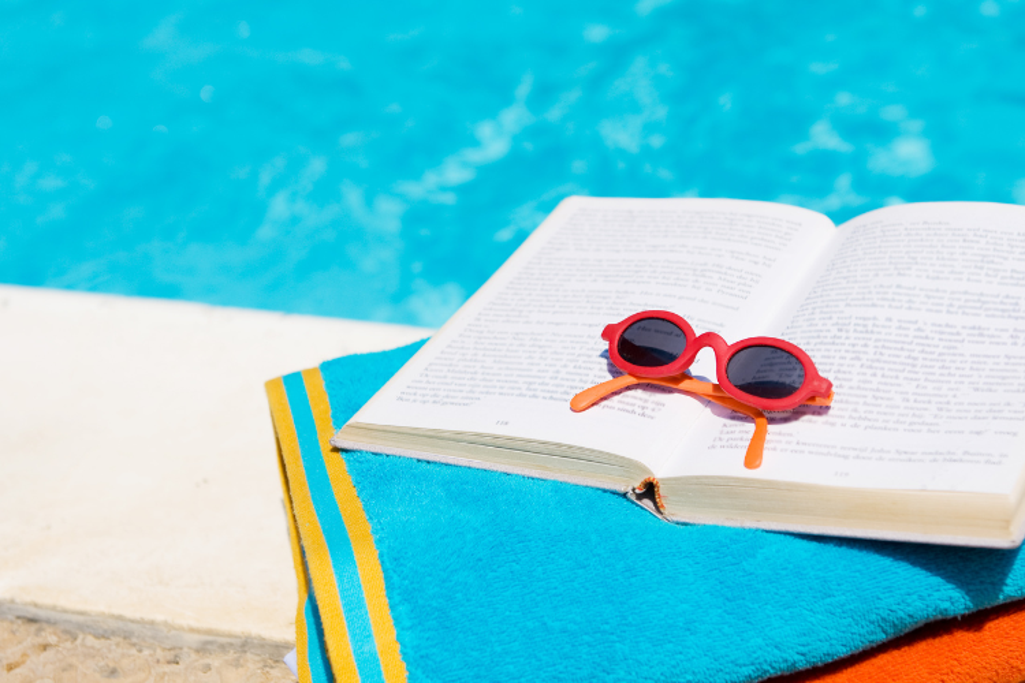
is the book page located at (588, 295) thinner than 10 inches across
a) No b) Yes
b)
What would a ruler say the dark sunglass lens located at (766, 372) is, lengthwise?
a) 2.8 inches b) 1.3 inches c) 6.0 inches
b)
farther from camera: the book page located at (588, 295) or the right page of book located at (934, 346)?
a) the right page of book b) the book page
b)
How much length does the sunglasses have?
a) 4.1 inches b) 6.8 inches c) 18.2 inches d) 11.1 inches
a)
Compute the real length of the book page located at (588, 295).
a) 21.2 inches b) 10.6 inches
b)
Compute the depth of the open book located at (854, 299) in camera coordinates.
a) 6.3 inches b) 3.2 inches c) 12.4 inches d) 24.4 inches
d)
